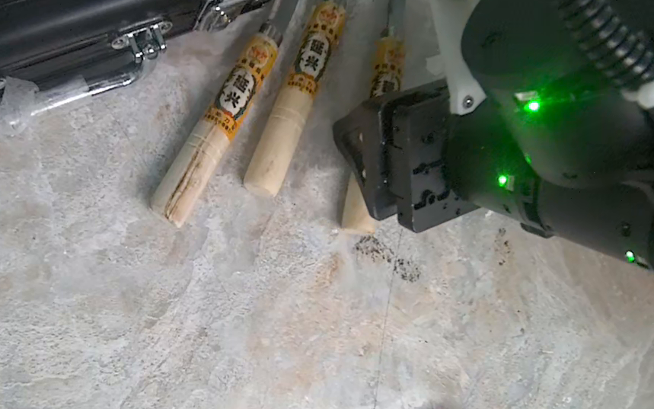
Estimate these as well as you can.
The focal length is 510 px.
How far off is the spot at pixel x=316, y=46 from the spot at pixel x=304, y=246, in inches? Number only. 4.8
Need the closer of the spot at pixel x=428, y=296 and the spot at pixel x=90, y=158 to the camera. spot at pixel x=90, y=158
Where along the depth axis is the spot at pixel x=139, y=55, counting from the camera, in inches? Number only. 11.2
